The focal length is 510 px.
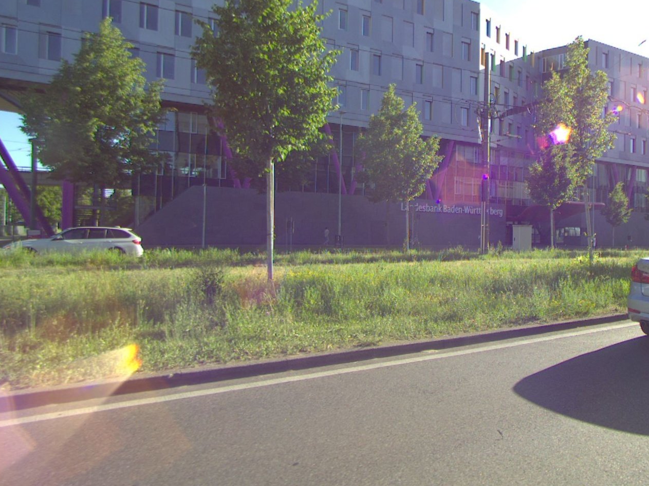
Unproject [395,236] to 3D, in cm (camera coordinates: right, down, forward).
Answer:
(769, -71, 5412)

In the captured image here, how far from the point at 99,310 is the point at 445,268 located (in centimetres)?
671

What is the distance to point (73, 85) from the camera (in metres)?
29.6

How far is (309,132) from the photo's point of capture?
10.6 meters

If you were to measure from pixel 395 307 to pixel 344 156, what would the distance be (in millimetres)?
46020

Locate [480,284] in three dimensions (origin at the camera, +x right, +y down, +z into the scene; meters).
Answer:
(2.92, 0.75, 9.23)

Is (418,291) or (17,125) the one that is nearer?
(418,291)

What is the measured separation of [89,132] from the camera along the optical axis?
2928 centimetres

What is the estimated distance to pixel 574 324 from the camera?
707 centimetres

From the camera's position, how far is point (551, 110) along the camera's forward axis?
46.7 ft

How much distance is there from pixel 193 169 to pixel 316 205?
38.5ft

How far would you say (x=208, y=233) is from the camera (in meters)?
46.1

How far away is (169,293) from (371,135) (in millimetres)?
31888

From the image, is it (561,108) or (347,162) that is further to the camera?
(347,162)

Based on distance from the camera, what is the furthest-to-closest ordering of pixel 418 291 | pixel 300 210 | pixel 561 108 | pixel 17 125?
pixel 300 210 > pixel 17 125 > pixel 561 108 > pixel 418 291

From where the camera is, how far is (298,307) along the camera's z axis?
799cm

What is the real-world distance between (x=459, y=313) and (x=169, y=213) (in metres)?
40.5

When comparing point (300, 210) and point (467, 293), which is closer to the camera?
point (467, 293)

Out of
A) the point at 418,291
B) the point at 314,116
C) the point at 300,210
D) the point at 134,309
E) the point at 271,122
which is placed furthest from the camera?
the point at 300,210

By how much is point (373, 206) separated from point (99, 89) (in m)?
28.6

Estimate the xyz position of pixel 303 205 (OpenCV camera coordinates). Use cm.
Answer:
(-189, -354, 4955)

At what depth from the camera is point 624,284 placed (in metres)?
5.34

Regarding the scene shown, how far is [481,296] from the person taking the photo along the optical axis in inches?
316
